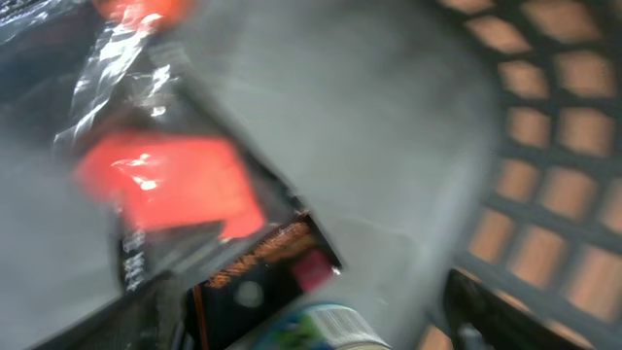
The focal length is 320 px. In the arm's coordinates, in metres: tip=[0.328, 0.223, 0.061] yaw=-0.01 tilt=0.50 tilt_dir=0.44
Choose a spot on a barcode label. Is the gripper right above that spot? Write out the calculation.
Barcode label: pixel (344, 329)
Spot straight below the gripper: (263, 232)
Error right in the image ≈ 0.030 m
Error up in the image ≈ -0.046 m
Image right, in the arm's axes = (cos(yaw), sin(yaw)) = (cos(-0.01), sin(-0.01)) = (1.000, -0.010)
Image up, in the arm's axes = (-sin(yaw), cos(yaw)) = (0.010, 1.000)
Move = error right * image right + error up * image up = 0.030 * (1.000, -0.010) + (-0.046) * (0.010, 1.000) = (0.030, -0.046) m
New position = tip + move = (0.328, 0.223) + (0.030, -0.046) = (0.358, 0.177) m
Distance to move = sqrt(0.030^2 + (-0.046)^2) = 0.055 m
Lined up (within 0.02 m)? 0.055 >= 0.02, so no
